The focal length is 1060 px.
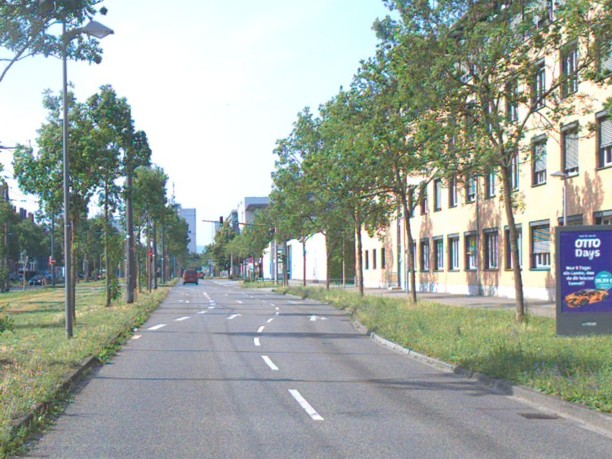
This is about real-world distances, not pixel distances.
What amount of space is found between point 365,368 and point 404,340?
532cm

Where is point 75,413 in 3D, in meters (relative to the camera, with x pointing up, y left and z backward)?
(-1.95, 2.56, -11.61)

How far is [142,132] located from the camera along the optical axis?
136 feet

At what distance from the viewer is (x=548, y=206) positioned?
4640 centimetres

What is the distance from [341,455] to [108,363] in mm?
9260

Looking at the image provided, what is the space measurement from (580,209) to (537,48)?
16.4 metres

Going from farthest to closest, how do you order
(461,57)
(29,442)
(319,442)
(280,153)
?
(280,153), (461,57), (319,442), (29,442)

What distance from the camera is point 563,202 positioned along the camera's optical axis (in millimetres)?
44502

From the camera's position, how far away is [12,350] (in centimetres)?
1861

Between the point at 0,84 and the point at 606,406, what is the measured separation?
31.6ft

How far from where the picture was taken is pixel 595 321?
23.9 metres

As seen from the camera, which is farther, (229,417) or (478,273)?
(478,273)

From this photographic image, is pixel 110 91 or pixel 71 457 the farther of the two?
pixel 110 91

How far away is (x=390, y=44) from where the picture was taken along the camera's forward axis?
30.0 meters

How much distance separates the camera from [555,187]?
149 ft

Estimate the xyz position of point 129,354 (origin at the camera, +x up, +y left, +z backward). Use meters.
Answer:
(-2.29, 3.40, -20.17)

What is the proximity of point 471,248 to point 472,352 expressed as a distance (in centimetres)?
4168

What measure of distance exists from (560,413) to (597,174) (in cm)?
2942

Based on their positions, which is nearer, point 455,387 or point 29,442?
point 29,442

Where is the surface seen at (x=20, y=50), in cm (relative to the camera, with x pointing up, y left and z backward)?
(285, 475, -1746)

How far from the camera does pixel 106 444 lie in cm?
962

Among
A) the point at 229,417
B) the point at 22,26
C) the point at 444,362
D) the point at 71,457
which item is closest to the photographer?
the point at 71,457

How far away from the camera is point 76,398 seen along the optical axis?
1294 cm
